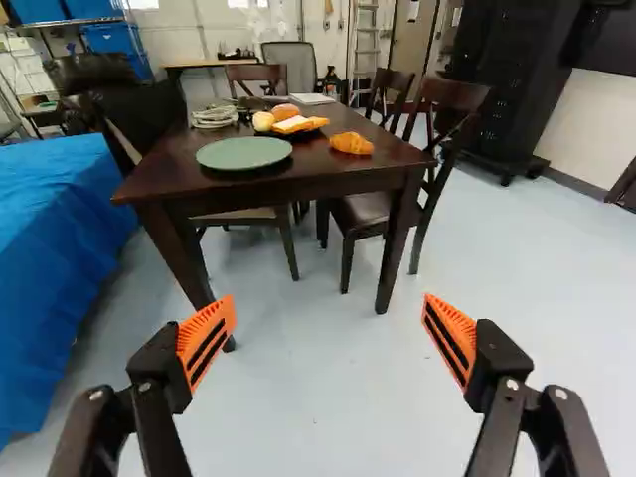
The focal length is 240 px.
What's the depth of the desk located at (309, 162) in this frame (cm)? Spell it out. Sixty-three centimetres
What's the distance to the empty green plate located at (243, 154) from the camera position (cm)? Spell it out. Sixty-five centimetres
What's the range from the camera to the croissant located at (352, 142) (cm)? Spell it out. Sixty-seven centimetres
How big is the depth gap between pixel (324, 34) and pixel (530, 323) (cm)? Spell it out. Two hundred sixty-seven centimetres
